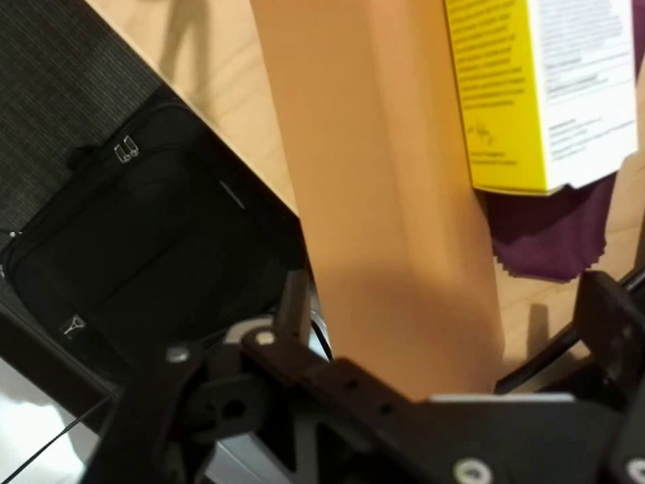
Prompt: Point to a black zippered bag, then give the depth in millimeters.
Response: (169, 249), 805 millimetres

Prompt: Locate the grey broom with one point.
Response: I can't see the grey broom here.

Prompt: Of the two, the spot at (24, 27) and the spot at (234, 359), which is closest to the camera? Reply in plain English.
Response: When the spot at (24, 27) and the spot at (234, 359) are compared by distance to the camera, the closer is the spot at (234, 359).

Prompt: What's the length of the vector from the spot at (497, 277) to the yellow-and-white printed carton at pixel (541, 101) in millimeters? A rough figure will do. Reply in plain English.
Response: Measured in 3D, the distance from the spot at (497, 277) to the yellow-and-white printed carton at pixel (541, 101) is 89 millimetres.

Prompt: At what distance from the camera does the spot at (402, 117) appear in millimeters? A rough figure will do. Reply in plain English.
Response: In camera coordinates, the spot at (402, 117) has a depth of 143 millimetres.

